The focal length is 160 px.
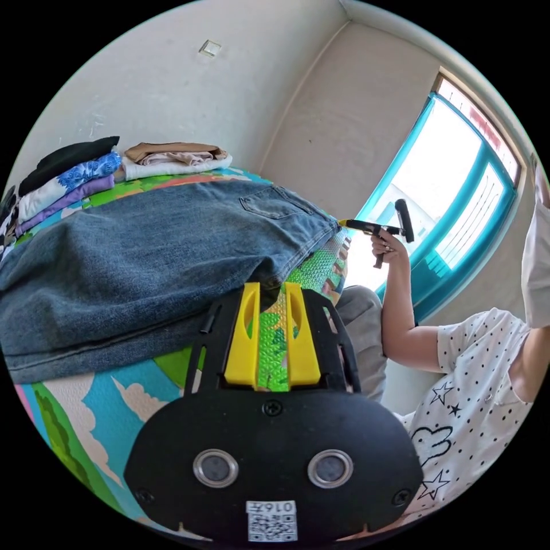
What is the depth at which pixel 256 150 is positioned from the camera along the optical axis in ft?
4.230

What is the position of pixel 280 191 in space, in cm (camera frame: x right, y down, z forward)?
(1.3, -32.5, 54.3)

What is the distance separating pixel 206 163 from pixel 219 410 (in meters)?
0.856

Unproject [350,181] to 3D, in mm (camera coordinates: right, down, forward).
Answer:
(697, -929, 1270)

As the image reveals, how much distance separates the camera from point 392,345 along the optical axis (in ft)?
0.974

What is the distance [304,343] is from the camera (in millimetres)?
75

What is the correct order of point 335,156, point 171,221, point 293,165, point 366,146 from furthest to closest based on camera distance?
point 293,165 → point 335,156 → point 366,146 → point 171,221

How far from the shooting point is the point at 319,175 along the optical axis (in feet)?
4.573

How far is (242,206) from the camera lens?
40.2 cm

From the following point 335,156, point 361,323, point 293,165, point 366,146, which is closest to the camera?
point 361,323

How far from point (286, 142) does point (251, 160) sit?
457 millimetres

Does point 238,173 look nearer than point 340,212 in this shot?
Yes

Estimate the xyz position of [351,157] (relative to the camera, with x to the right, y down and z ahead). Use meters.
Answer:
(0.697, -1.132, 1.154)

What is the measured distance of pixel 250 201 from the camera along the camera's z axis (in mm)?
440

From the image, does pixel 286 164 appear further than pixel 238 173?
Yes

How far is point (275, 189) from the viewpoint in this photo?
21.44 inches

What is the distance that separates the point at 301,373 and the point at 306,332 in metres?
0.023

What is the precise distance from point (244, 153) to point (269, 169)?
46.6cm

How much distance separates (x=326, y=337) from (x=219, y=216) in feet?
1.112

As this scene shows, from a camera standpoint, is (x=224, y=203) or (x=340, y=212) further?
(x=340, y=212)

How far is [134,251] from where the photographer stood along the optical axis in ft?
0.642

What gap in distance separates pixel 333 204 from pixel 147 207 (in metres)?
1.585

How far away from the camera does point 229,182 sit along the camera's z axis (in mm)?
479
